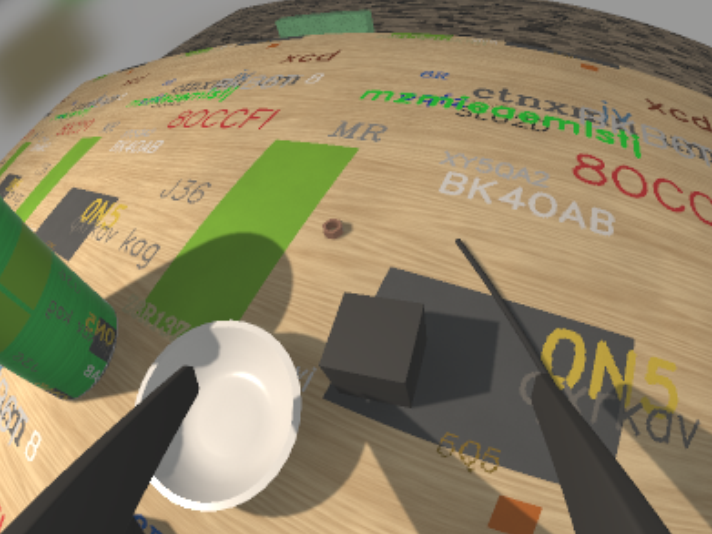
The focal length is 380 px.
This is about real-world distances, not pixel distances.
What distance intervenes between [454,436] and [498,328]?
0.048 metres

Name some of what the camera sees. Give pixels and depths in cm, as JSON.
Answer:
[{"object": "nut", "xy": [334, 232], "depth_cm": 19.0}, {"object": "can", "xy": [6, 290], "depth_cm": 11.4}, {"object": "block", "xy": [376, 349], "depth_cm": 12.2}, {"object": "bowl", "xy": [228, 414], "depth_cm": 14.3}]

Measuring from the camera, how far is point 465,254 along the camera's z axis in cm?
17.1

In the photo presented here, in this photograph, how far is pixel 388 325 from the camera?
0.126 metres

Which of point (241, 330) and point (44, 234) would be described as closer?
point (241, 330)

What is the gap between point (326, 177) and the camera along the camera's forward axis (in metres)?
0.227

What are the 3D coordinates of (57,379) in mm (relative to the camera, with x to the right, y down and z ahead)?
(-153, 53, 147)

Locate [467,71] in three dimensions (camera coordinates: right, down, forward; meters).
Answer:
(0.091, -0.167, 0.286)

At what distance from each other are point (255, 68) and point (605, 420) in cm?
43.6

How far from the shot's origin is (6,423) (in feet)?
0.542

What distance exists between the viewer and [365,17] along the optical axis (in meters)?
1.995

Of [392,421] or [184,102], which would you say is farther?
[184,102]

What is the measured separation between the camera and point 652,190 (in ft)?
0.577

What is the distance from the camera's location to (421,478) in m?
0.119

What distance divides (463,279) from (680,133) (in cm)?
22.9

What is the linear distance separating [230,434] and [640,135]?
0.307 meters

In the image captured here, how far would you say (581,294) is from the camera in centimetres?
14.8

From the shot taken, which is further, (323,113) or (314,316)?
(323,113)
